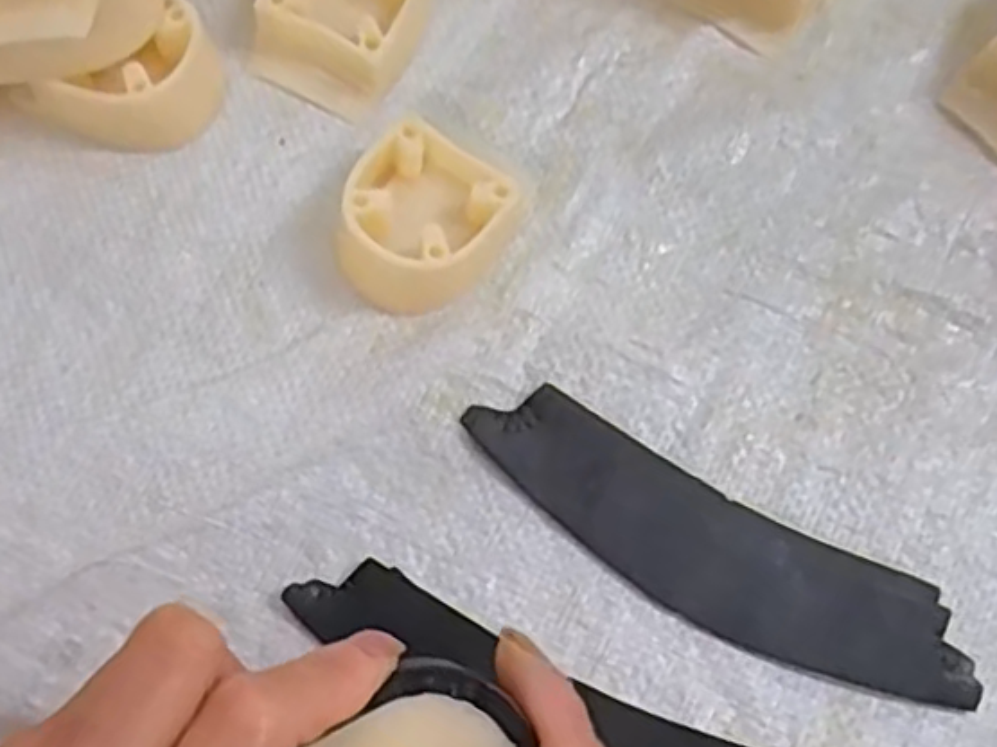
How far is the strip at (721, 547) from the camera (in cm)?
29.3
